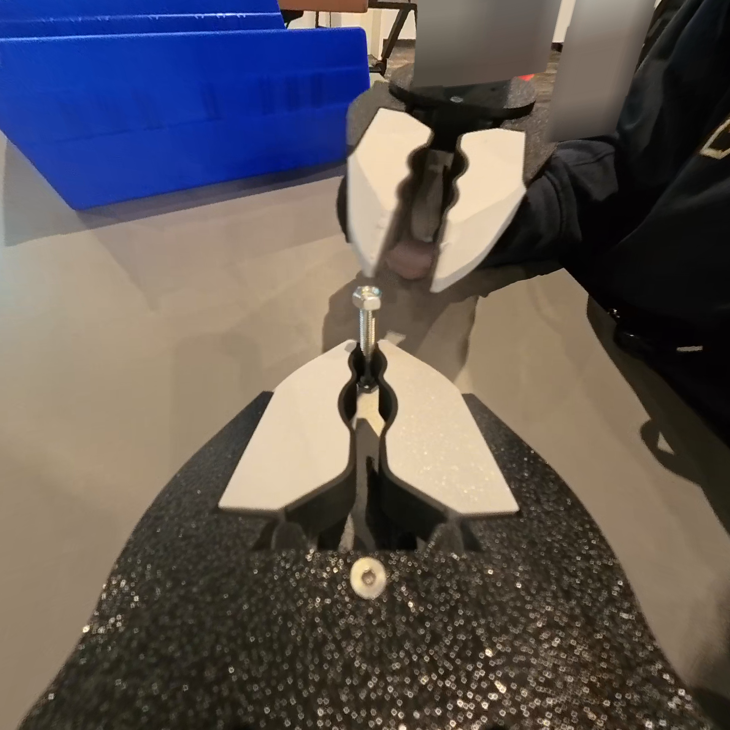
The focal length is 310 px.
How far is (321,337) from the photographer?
20.8cm

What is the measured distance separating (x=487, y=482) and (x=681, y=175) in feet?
0.839

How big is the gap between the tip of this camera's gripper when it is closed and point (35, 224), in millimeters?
310

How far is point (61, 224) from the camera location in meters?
0.253

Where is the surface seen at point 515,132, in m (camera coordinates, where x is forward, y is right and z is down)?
(0.138, 0.068, -0.104)

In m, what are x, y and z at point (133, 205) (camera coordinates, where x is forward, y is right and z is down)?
(0.275, -0.208, -0.143)

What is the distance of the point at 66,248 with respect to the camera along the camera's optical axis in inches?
9.37

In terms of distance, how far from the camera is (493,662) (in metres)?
0.041

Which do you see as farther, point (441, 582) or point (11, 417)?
point (11, 417)

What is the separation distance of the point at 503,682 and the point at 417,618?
12mm

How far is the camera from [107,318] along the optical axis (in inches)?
8.02

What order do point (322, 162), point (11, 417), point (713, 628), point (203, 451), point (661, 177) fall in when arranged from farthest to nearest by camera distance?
point (322, 162) → point (661, 177) → point (11, 417) → point (713, 628) → point (203, 451)

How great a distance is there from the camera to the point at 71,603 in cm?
12.4

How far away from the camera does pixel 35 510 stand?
0.462 ft

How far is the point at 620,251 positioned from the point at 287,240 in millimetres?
259

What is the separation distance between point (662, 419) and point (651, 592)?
10.2 cm

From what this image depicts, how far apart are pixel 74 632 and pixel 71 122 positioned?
0.309 metres

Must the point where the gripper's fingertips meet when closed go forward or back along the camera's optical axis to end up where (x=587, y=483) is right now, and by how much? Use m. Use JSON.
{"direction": "forward", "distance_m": 0.021}

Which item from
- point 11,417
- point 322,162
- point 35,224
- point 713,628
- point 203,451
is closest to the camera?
point 203,451

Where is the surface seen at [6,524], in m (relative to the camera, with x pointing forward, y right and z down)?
(0.137, -0.160, 0.071)

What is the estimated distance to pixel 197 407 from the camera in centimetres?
17.4

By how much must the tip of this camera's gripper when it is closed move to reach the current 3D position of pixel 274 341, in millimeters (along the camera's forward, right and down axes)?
(60, -61, -7)

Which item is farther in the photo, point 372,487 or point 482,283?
point 482,283

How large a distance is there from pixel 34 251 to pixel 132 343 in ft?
0.439

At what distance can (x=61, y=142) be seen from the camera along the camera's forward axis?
0.224m

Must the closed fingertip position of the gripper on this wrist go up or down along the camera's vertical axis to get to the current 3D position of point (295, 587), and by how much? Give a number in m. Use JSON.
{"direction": "down", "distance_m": 0.044}

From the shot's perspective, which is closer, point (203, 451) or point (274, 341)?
point (203, 451)
